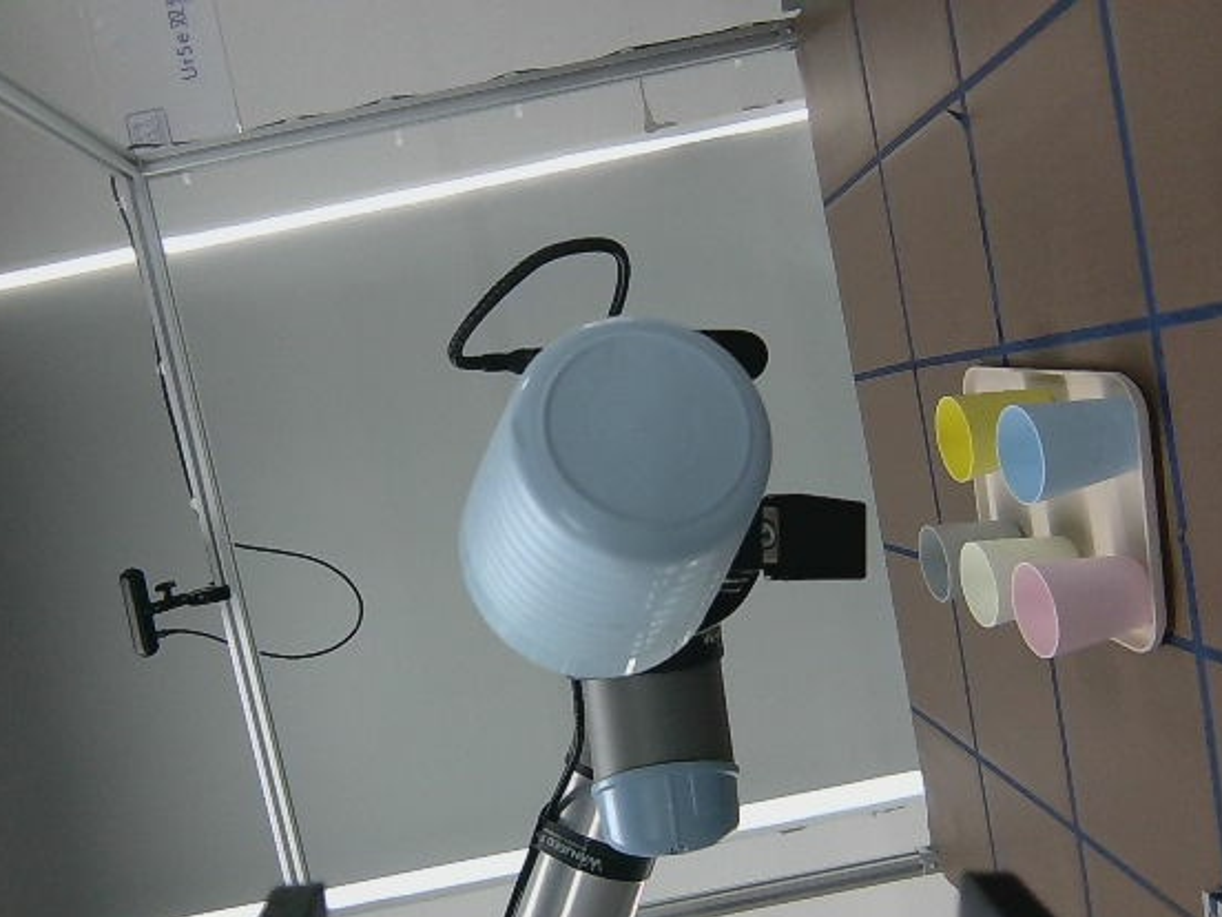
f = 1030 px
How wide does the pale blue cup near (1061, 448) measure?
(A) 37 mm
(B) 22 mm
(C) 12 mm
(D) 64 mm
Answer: D
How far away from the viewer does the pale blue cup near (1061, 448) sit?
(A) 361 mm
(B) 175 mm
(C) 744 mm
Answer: C
